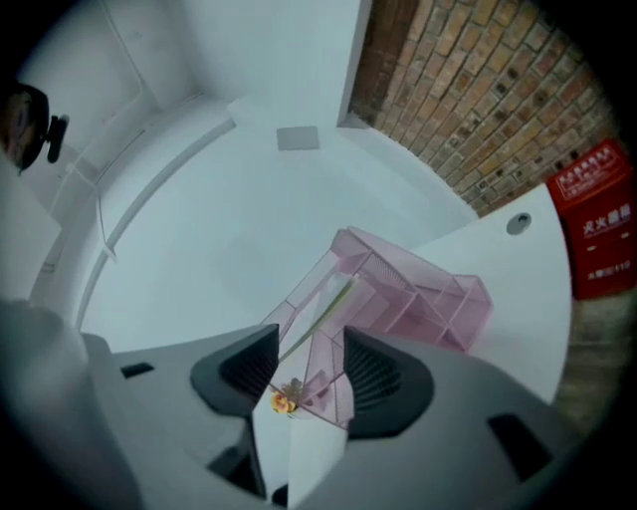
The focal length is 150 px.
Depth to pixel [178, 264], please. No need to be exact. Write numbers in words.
Fifty-six centimetres.
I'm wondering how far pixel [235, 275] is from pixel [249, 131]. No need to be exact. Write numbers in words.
Ninety centimetres.
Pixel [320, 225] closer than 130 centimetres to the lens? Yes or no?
Yes.
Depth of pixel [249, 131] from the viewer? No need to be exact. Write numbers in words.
Seventy-six centimetres.
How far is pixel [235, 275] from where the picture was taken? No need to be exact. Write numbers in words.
Fifty-seven centimetres.
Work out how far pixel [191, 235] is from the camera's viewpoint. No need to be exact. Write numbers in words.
Fifty-nine centimetres.
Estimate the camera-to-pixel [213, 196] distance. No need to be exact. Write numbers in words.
Sixty-five centimetres.
